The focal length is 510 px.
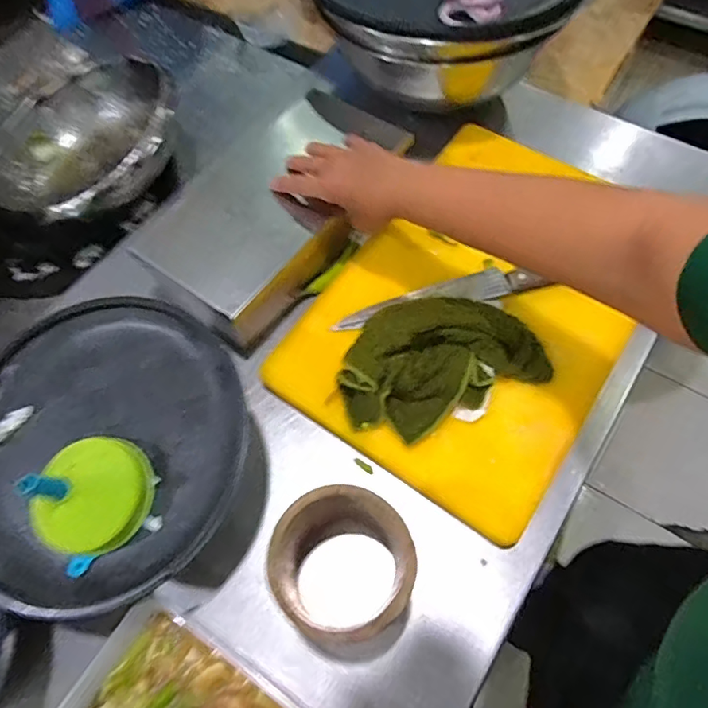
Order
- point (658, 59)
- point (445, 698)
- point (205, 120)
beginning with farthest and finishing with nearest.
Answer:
point (658, 59) → point (205, 120) → point (445, 698)

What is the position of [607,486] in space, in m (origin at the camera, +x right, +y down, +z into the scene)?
(0.678, 0.355, 1.369)

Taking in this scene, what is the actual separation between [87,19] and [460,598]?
1178mm

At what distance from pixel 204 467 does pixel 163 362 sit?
0.096 m

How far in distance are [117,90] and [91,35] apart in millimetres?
322

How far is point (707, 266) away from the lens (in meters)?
0.266

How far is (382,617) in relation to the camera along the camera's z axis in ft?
1.098

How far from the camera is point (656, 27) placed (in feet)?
6.830

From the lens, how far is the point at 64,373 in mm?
450

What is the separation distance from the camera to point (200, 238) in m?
0.545

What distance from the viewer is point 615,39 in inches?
34.88

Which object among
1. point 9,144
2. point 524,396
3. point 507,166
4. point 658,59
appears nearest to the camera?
point 524,396

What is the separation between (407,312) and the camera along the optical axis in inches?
19.93

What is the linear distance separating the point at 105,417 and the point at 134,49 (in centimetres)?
86.2

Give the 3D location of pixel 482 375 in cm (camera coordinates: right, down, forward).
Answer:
(12.4, 2.0, 49.3)

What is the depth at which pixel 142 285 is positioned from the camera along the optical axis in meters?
0.631

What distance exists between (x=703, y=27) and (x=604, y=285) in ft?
8.015

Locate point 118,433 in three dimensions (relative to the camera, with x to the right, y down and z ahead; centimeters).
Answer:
(-19.9, 6.7, 43.0)

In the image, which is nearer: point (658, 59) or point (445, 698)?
point (445, 698)

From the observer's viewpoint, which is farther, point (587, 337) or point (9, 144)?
point (9, 144)

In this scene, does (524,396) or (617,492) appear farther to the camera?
(617,492)

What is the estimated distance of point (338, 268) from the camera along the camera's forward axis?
0.605 meters

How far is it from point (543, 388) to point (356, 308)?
212mm
